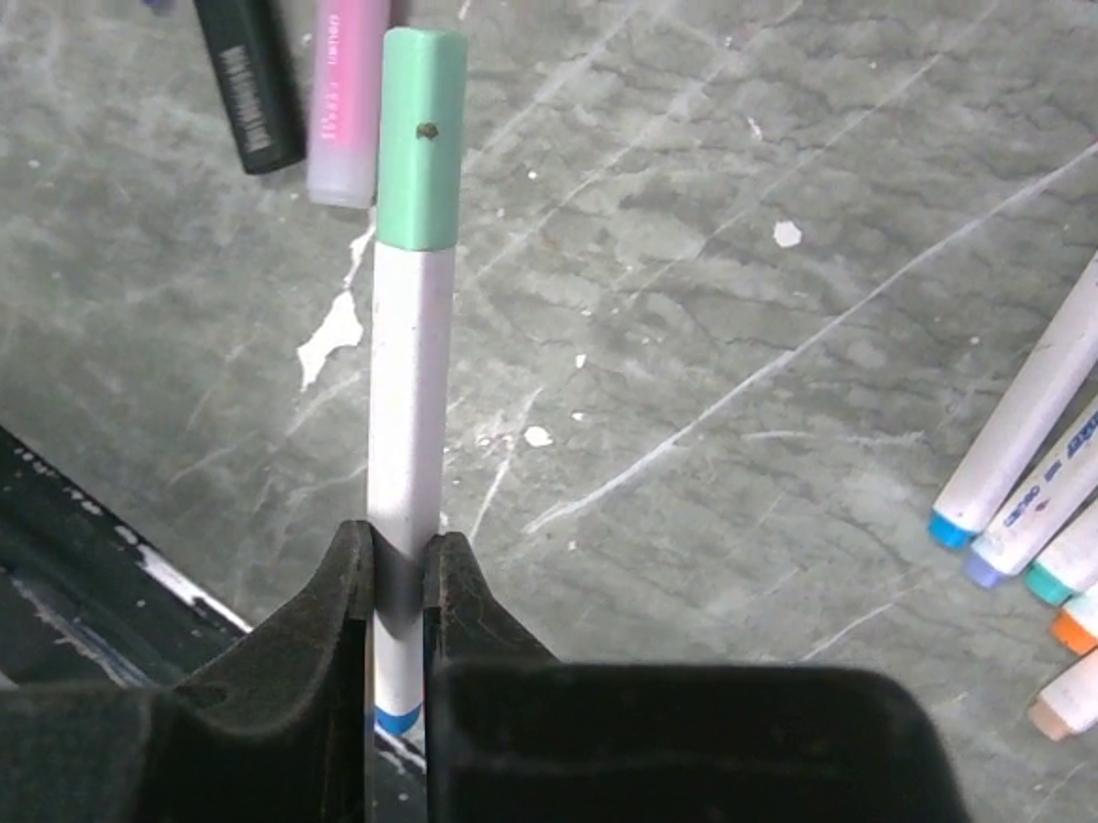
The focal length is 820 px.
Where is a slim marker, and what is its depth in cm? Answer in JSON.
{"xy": [423, 55], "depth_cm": 11.2}
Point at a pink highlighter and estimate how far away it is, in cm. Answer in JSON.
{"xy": [352, 93], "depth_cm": 25.1}
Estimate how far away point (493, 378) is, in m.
0.269
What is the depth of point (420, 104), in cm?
11.4
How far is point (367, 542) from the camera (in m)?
0.131
